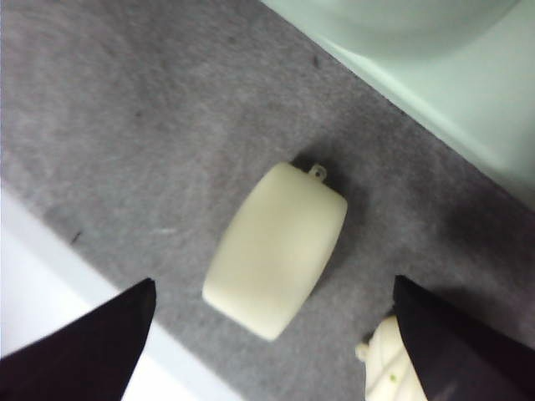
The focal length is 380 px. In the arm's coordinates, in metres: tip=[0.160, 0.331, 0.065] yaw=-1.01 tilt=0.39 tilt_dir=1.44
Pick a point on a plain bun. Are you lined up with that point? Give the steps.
Plain bun: pixel (276, 251)
Going straight down, the gripper lands at: (280, 285)
Gap right in the image ≈ -0.002 m
Gap up in the image ≈ 0.010 m
Image right, in the arm's axes = (cos(yaw), sin(yaw)) = (cos(-1.01), sin(-1.01)) = (0.532, -0.847)
Image up, in the arm's axes = (-sin(yaw), cos(yaw)) = (0.847, 0.532)
Move = gap right * image right + gap up * image up = -0.002 * (0.532, -0.847) + 0.010 * (0.847, 0.532) = (0.007, 0.007) m
Goal = tip + move = (0.160, 0.331) + (0.007, 0.007) = (0.167, 0.338) m
Length of the move = sqrt(0.007^2 + 0.007^2) = 0.010 m
Lined up (within 0.02 m)? 0.010 < 0.02, so yes
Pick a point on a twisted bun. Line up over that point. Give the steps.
Twisted bun: pixel (386, 368)
Going straight down, the gripper lands at: (280, 285)
Gap right in the image ≈ 0.036 m
Gap up in the image ≈ -0.035 m
Image right, in the arm's axes = (cos(yaw), sin(yaw)) = (cos(-1.01), sin(-1.01)) = (0.532, -0.847)
Image up, in the arm's axes = (-sin(yaw), cos(yaw)) = (0.847, 0.532)
Move = gap right * image right + gap up * image up = 0.036 * (0.532, -0.847) + (-0.035) * (0.847, 0.532) = (-0.010, -0.049) m
Goal = tip + move = (0.160, 0.331) + (-0.010, -0.049) = (0.150, 0.282) m
Length of the move = sqrt((-0.010)^2 + (-0.049)^2) = 0.050 m
Lined up to begin with (within 0.02 m)? 0.050 >= 0.02, so no
